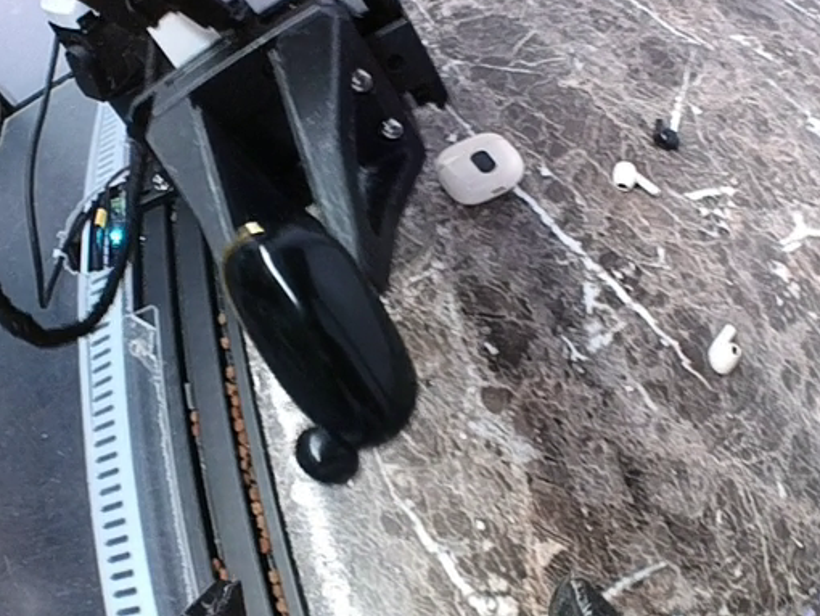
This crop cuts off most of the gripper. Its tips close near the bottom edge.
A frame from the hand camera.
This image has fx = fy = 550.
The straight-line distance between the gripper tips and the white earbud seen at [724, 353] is 247 millimetres.
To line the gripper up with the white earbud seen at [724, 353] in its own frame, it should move 176 millimetres right and 36 millimetres down.
